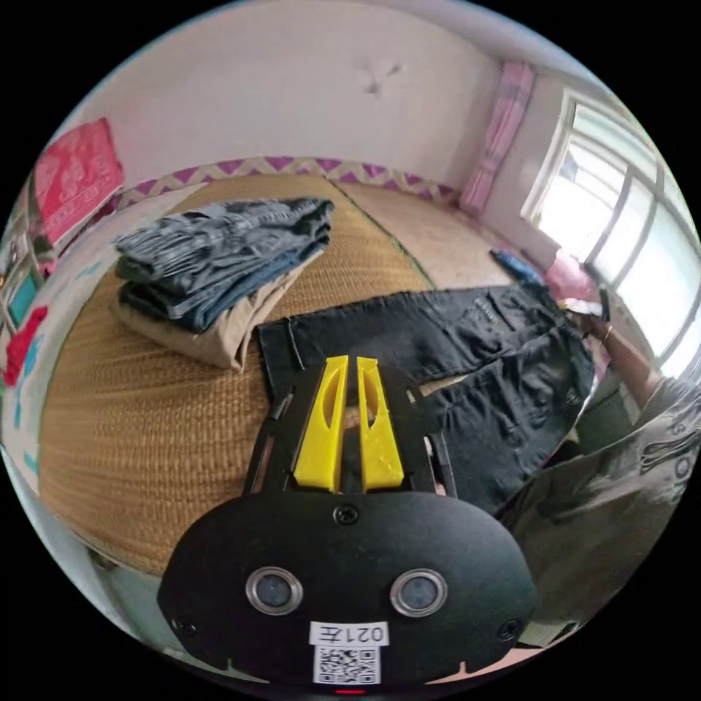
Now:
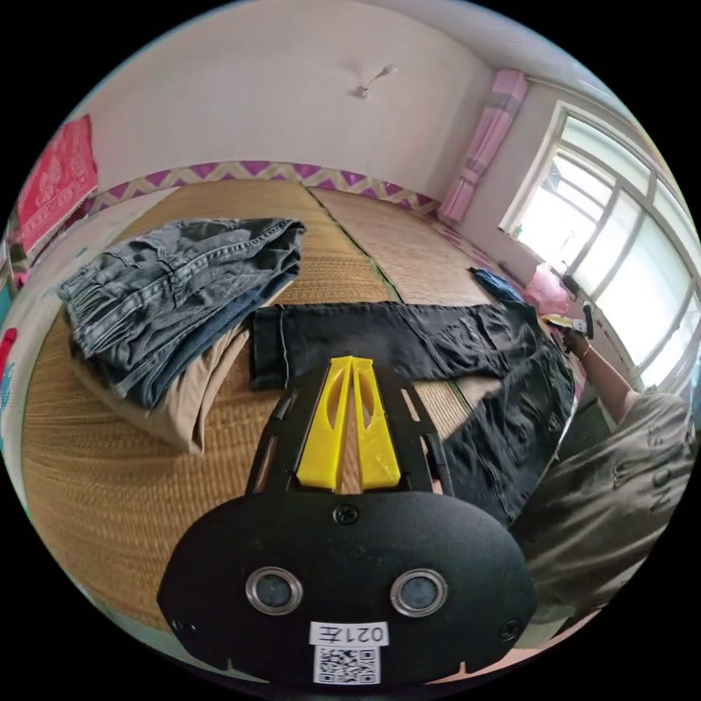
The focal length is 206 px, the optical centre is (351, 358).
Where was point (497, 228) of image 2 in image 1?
[518, 216]
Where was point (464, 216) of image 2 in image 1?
[484, 204]
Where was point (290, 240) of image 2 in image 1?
[323, 214]
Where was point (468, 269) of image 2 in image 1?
[488, 252]
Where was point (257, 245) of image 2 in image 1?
[296, 216]
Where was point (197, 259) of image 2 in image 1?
[251, 218]
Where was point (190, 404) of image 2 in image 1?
[237, 330]
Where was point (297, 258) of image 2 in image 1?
[328, 229]
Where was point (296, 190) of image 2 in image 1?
[321, 182]
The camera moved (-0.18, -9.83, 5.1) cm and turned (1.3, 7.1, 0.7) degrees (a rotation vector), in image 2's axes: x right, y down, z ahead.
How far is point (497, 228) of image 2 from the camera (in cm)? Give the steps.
Match in image 1: (518, 216)
Lens distortion: too large to triangulate
Depth ≈ 159.3 cm
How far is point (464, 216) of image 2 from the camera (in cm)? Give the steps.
Match in image 1: (484, 204)
Lens distortion: too large to triangulate
Depth ≈ 186.7 cm
